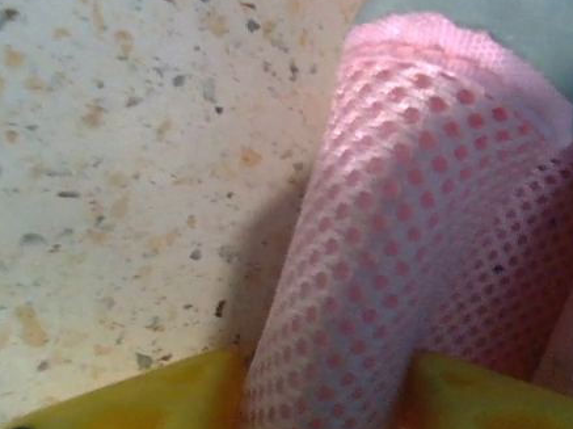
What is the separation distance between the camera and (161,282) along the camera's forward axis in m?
0.089

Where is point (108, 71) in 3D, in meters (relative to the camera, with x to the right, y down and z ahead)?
(-0.027, -0.022, 0.077)

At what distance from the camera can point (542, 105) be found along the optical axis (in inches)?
2.42

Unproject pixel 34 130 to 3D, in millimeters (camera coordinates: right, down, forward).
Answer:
(-36, -12, 75)

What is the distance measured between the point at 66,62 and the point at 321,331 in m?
0.053

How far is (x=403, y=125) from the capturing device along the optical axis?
62mm

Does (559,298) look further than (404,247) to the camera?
Yes

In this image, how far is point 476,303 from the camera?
0.094 m

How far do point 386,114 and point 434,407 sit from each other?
42 millimetres

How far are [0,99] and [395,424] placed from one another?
7.6cm

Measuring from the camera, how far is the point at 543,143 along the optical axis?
0.214ft

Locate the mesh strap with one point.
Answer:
[418,205]

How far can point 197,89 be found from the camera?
8.4cm

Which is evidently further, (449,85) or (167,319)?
(167,319)

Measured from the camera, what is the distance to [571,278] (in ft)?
0.318

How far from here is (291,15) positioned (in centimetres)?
8.7

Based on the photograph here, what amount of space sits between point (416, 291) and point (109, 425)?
4.7cm
